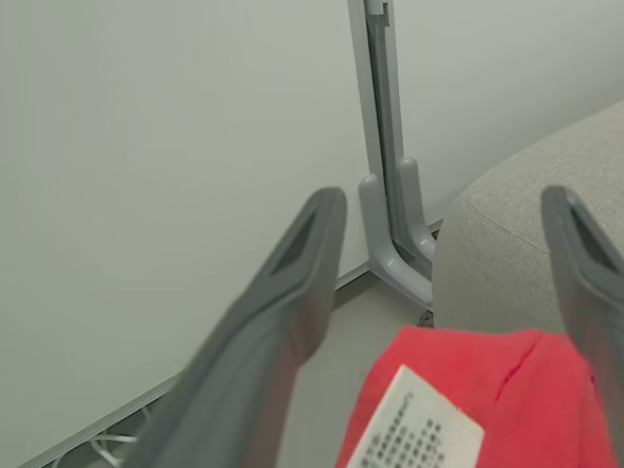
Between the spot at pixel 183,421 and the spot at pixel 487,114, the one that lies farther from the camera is the spot at pixel 487,114.
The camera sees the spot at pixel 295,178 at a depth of 77.8cm.
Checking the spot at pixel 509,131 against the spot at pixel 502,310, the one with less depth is the spot at pixel 502,310.
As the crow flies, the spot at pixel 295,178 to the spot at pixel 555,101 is 61.6cm.
